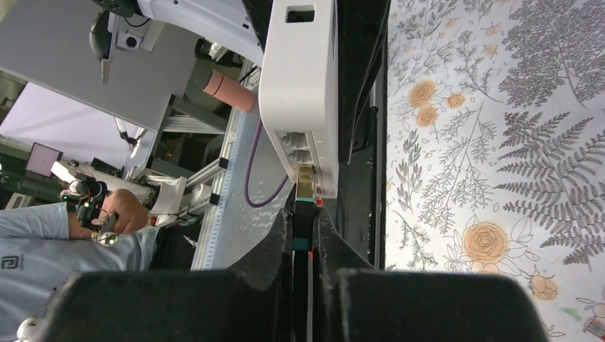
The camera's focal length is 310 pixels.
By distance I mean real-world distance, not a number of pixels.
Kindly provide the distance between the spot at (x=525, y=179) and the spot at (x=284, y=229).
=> Approximately 278 mm
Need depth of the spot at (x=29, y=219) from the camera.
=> Approximately 961 mm
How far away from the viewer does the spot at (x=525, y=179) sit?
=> Approximately 286 mm
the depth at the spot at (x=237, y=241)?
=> Approximately 666 mm
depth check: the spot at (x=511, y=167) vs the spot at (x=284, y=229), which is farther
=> The spot at (x=511, y=167)
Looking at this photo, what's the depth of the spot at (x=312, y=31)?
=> Approximately 109 mm
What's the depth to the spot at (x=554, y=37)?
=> Approximately 310 mm
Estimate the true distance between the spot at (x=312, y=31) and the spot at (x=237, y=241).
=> Approximately 608 mm
